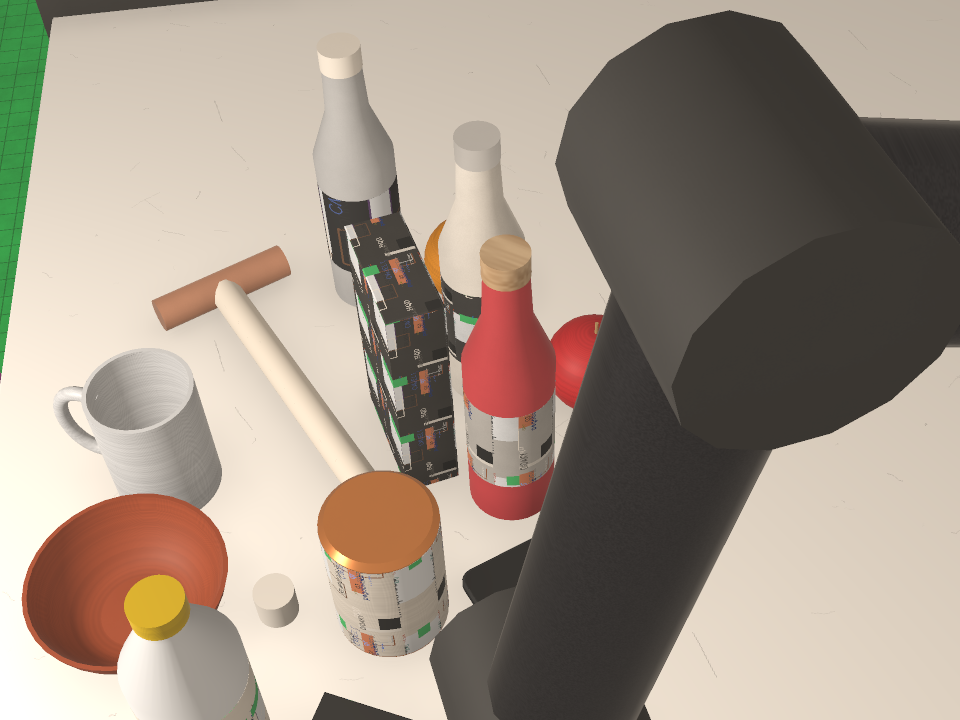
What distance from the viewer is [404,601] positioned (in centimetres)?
77.7

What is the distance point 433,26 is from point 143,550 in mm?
644

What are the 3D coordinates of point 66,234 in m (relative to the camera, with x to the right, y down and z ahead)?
(-0.355, -0.108, 1.103)

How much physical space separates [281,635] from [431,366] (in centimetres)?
20.3

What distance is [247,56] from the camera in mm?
1262

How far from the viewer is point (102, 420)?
0.883 metres

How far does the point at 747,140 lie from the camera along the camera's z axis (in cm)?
37.7

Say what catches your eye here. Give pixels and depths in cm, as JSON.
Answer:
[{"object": "hammer", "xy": [266, 349], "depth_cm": 97.4}, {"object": "bowl", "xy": [108, 564], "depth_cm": 87.1}]

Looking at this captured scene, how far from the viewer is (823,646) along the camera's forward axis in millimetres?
824

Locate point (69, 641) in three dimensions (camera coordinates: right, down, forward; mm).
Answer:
(-264, 181, 826)

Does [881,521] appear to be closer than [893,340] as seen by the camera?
No

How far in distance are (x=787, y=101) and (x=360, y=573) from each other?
446 mm

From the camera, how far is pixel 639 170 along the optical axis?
39.7 centimetres

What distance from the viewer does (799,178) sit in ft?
1.199

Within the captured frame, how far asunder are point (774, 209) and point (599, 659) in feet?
0.817

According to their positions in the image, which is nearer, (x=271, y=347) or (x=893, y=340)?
(x=893, y=340)

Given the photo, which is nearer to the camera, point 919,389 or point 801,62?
point 801,62

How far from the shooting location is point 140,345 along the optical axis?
39.97 inches
